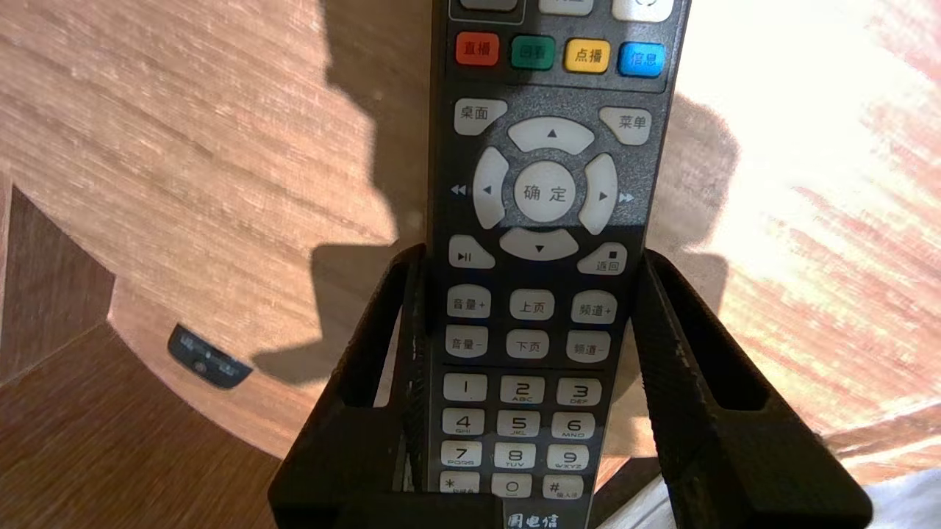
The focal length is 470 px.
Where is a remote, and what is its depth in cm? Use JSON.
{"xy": [553, 68], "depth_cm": 9.9}
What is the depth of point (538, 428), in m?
0.126
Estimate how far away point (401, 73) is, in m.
0.119
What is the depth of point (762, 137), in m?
0.114
